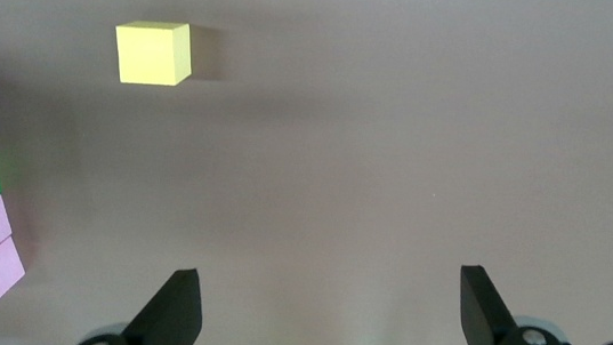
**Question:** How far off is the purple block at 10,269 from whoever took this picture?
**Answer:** Roughly 59.5 centimetres

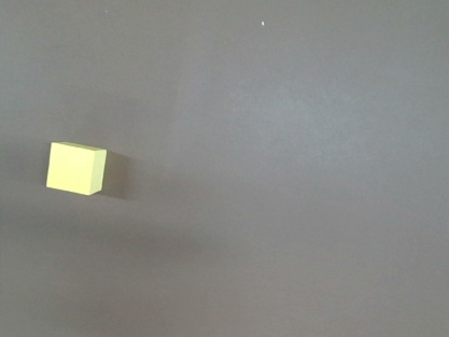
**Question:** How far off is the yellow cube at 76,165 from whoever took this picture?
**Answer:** Roughly 56.7 centimetres

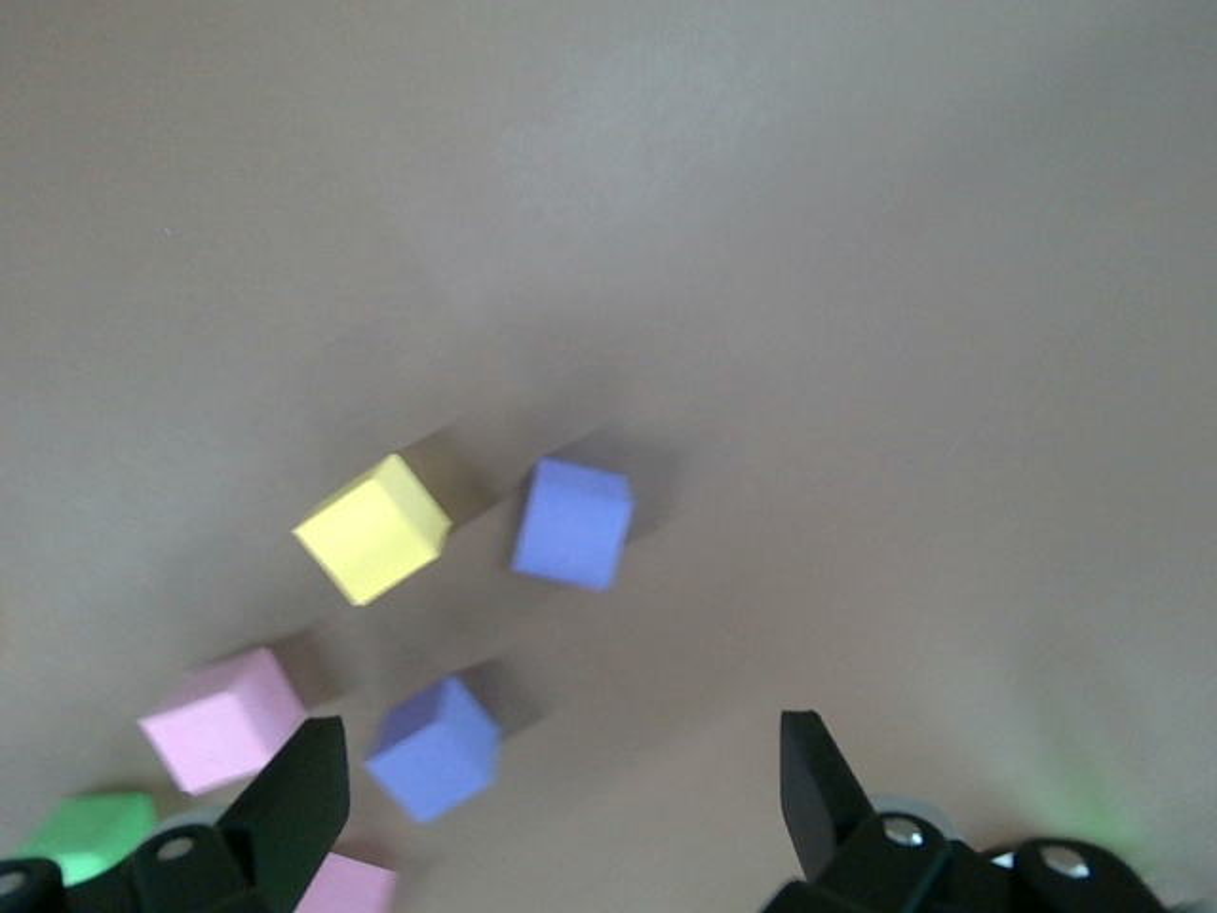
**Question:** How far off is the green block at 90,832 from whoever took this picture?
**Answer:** Roughly 51.4 centimetres

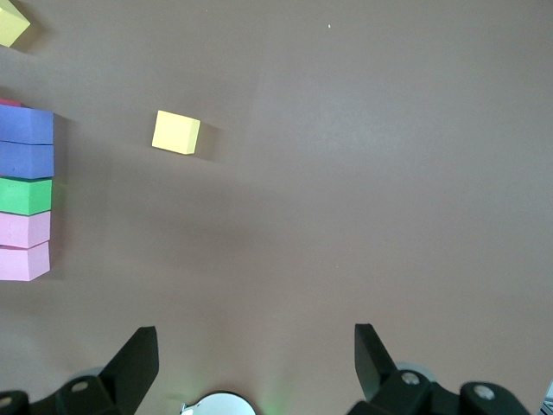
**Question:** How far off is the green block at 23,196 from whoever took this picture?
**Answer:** Roughly 58.9 centimetres

